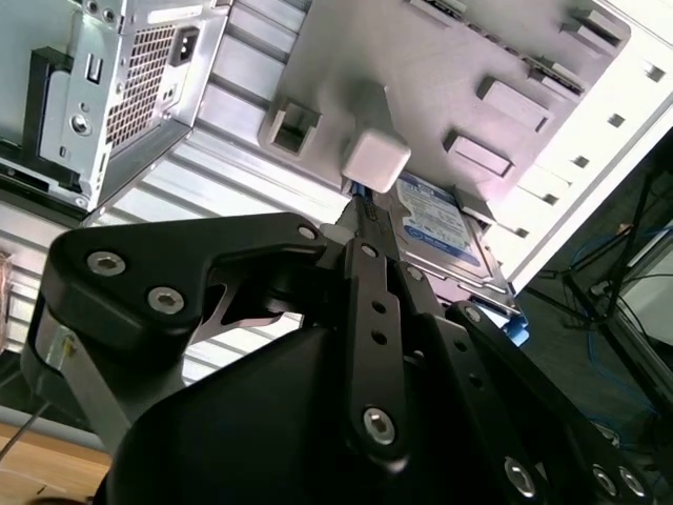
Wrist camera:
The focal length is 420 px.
Depth reading at point (203,122)?
a. 50.5 cm
b. 72.8 cm
c. 35.0 cm
Answer:
c.
Looking at this photo, what's the depth of point (404,32)?
a. 19.8 cm
b. 30.3 cm
c. 12.9 cm
d. 46.6 cm
Answer:
b.
Does the gap between the lens and point (373,47) exceed 10 cm?
a. Yes
b. No
Answer:
a.
Find the distance between point (425,82) and the camera.
a. 6.9 cm
b. 32.0 cm
c. 14.8 cm
d. 69.3 cm
Answer:
b.
